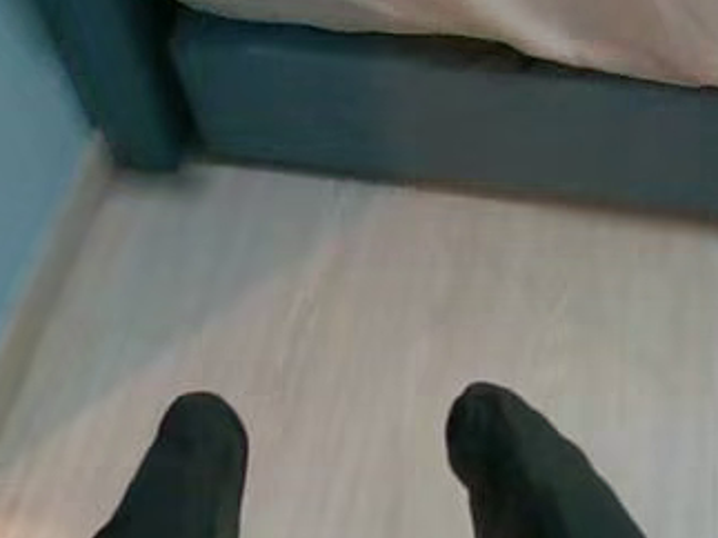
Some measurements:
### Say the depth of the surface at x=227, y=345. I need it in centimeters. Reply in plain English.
The depth of the surface at x=227, y=345 is 92.4 cm.

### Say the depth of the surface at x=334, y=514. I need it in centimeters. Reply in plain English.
The depth of the surface at x=334, y=514 is 82.2 cm.

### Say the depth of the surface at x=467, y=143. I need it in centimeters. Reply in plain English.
The depth of the surface at x=467, y=143 is 93.1 cm.

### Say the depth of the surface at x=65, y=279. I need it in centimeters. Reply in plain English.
The depth of the surface at x=65, y=279 is 96.8 cm.

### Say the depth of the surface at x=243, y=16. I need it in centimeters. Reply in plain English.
The depth of the surface at x=243, y=16 is 84.6 cm.

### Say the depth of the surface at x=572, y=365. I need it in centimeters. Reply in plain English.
The depth of the surface at x=572, y=365 is 89.9 cm.

